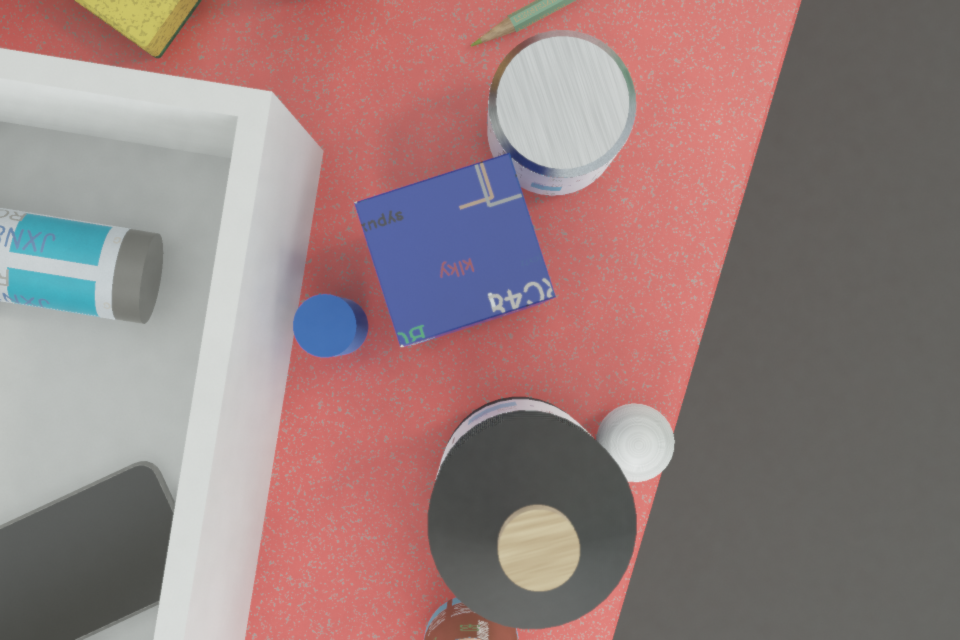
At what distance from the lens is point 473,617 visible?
81.6cm

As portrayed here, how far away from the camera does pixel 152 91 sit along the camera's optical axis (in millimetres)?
673

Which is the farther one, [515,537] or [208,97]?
[208,97]

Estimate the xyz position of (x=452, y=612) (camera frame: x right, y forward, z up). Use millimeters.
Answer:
(-15, 841, -156)

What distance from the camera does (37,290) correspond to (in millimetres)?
844

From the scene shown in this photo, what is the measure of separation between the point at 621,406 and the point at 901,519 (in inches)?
29.48

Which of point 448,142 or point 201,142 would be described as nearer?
point 201,142

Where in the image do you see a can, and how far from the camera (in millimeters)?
[560, 110], 783 millimeters

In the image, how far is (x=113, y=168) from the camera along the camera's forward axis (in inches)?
35.03

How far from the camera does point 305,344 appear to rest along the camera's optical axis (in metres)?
0.805

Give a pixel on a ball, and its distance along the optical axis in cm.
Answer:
(637,440), 84.8 cm

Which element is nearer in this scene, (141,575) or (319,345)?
(319,345)

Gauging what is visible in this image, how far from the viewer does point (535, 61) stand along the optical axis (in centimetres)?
78.3

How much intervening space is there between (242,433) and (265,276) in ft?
0.248

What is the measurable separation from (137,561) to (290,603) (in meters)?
0.089

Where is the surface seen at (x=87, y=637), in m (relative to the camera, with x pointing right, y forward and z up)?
(-0.219, 0.881, -0.177)

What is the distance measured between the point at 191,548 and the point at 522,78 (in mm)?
284

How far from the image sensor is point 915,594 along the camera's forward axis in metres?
1.524

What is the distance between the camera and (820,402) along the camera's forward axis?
1.526m
